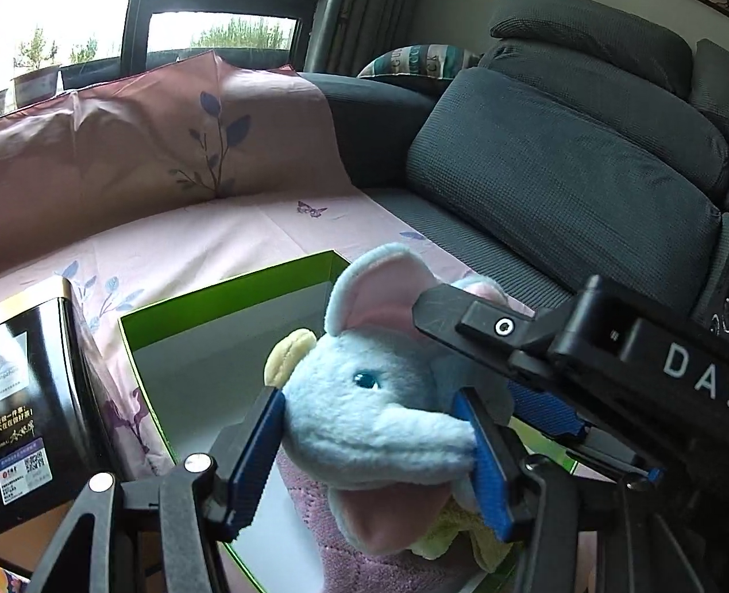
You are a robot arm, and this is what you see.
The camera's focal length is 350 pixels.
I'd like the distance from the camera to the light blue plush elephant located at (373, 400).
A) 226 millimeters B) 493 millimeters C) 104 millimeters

C) 104 millimeters

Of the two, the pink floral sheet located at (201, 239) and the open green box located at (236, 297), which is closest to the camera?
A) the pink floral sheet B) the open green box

B) the open green box

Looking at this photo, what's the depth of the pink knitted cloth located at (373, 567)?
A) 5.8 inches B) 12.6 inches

A) 5.8 inches

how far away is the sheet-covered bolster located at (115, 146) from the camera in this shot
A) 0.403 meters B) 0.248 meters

A) 0.403 meters

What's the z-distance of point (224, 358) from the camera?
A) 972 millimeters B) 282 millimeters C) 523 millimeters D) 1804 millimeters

B) 282 millimeters

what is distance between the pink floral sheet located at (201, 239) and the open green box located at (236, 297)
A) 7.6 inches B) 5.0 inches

A) 7.6 inches

